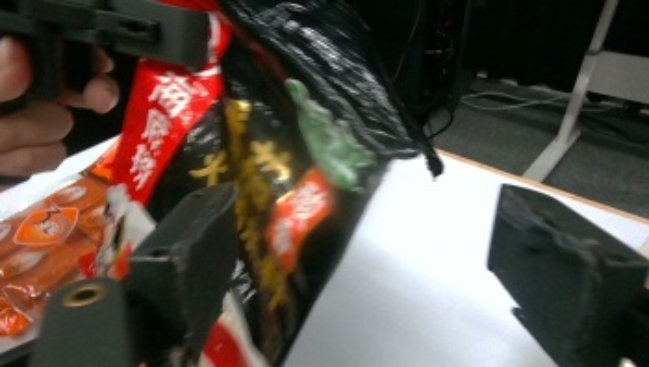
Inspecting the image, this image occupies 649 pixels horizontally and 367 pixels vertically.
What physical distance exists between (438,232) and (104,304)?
0.372 meters

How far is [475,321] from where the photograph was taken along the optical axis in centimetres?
31.6

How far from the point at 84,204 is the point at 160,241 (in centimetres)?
42.5

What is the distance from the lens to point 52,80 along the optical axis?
177 millimetres

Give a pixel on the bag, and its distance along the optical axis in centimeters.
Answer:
(275, 156), 15.6 centimeters

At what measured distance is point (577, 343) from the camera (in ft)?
0.226

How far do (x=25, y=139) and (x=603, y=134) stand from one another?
2042mm

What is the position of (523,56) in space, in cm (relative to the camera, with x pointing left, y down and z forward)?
(-100.4, -63.9, 203.5)

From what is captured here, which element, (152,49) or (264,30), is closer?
(264,30)

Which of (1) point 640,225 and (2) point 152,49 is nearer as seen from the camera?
(2) point 152,49

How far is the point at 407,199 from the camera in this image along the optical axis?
44.3cm

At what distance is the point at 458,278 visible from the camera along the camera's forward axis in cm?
35.2

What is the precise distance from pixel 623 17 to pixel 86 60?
1.907 meters

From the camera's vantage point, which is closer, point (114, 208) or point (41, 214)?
point (114, 208)

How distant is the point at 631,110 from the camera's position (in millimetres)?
1812

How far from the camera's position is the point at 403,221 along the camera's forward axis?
41.6 centimetres

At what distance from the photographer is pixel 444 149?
1706mm

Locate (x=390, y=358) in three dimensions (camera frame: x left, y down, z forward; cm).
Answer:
(-4.9, 13.0, 29.5)
